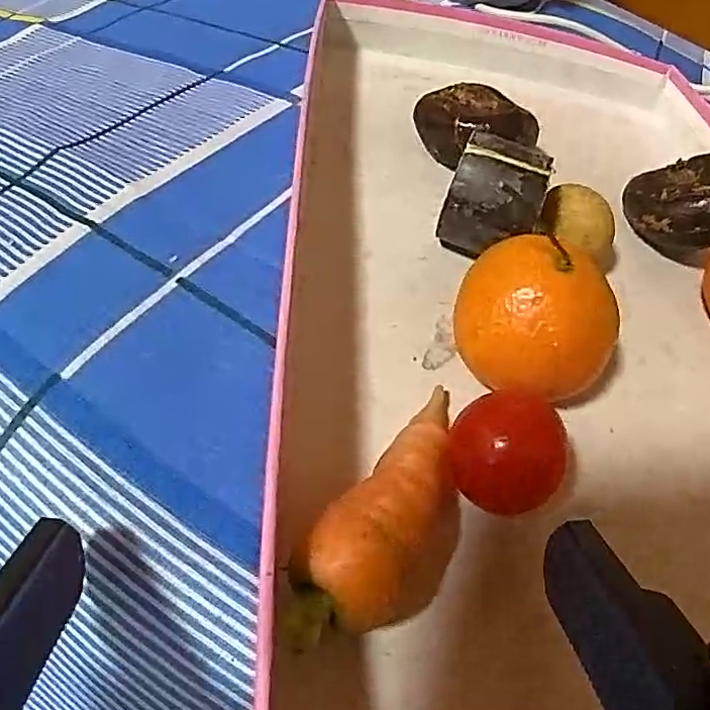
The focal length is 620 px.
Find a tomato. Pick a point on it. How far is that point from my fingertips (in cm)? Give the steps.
Where the fingertips would meet: at (312, 511), depth: about 13.1 cm
Tomato: at (510, 444), depth: about 11.7 cm
Forward = object depth - fingertip depth = 11.7 - 13.1 = -1.4 cm
Right of the fingertips: about 3.9 cm
Down from the fingertips: about -1.6 cm
Distance = sqrt(forward^2 + right^2 + down^2) = sqrt((-1.4)^2 + 3.9^2 + (-1.6)^2) = 4.4 cm
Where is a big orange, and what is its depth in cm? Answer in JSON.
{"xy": [538, 312], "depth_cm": 13.0}
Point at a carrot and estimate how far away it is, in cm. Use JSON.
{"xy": [353, 568], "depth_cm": 9.8}
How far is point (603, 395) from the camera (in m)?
0.15
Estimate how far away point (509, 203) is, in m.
0.16
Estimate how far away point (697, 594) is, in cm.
11.9
